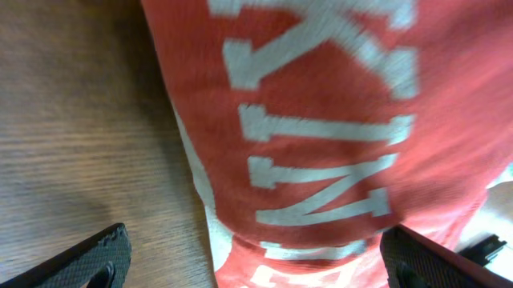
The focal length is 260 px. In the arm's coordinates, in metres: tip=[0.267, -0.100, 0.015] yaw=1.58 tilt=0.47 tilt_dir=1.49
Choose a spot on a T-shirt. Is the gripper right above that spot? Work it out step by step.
T-shirt: pixel (341, 96)
Where the gripper would land: (254, 236)
Error right in the image ≈ 0.012 m
Error up in the image ≈ 0.057 m
Image right, in the arm's axes = (cos(yaw), sin(yaw)) = (cos(1.58), sin(1.58)) = (-0.009, 1.000)
Image up, in the arm's axes = (-sin(yaw), cos(yaw)) = (-1.000, -0.009)
Move = error right × image right + error up × image up = 0.012 × (-0.009, 1.000) + 0.057 × (-1.000, -0.009) = (-0.057, 0.011) m
Target = tip + move = (0.267, -0.100) + (-0.057, 0.011) = (0.210, -0.089) m
Distance to move = √((-0.057)² + 0.011²) = 0.058 m
Lined up (within 0.02 m)? 0.058 ≥ 0.02, so no
